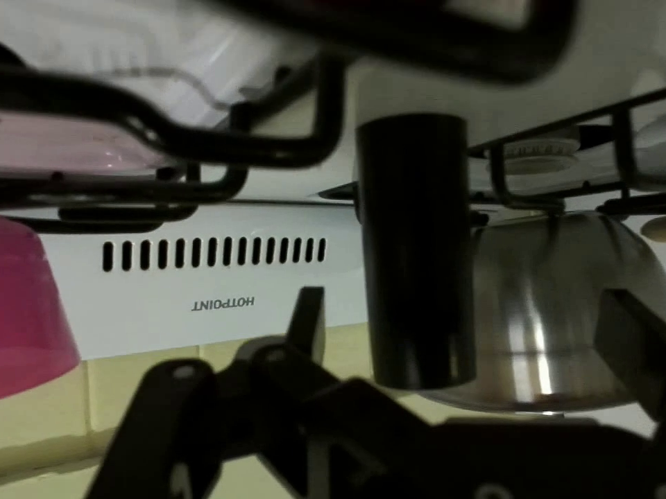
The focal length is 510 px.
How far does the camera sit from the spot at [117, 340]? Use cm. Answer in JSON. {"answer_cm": 34.7}
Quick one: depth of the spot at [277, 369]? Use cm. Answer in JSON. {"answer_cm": 11.1}
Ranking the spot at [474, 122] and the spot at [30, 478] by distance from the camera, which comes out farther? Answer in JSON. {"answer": "spot at [30, 478]"}
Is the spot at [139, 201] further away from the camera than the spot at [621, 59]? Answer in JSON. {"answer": true}
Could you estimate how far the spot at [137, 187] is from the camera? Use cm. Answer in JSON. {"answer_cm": 15.1}
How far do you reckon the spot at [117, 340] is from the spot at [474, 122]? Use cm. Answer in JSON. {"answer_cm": 27.5}
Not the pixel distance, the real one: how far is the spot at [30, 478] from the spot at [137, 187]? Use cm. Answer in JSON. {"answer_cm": 30.6}
